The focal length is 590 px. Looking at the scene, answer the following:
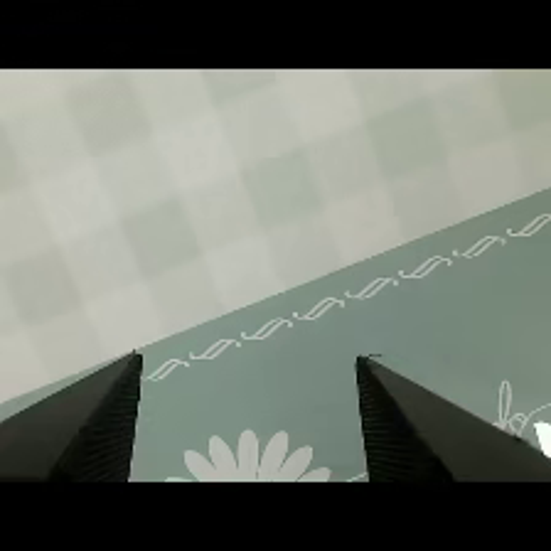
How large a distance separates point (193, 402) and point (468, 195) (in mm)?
215

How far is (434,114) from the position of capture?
0.351 metres

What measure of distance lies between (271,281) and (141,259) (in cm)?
8.1

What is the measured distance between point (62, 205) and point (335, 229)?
0.166 m

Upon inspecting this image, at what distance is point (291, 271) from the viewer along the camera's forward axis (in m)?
0.366

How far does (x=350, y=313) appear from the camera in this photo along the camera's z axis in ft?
1.221

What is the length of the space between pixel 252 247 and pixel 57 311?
127 millimetres

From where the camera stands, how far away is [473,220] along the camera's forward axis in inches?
14.31

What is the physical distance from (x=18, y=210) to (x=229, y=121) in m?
0.137

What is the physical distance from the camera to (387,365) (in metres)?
0.377

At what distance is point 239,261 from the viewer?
1.194 ft

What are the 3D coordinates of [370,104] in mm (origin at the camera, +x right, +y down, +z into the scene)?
(67, -107, 349)

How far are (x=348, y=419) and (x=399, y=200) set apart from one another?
14.3cm

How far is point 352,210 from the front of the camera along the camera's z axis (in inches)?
14.18

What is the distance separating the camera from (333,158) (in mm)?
354

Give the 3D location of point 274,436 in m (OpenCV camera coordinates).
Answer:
(0.012, 0.099, 0.383)

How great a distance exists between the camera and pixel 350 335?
1.229 ft

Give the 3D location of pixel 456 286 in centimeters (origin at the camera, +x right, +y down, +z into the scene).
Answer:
(12.5, 0.1, 37.1)
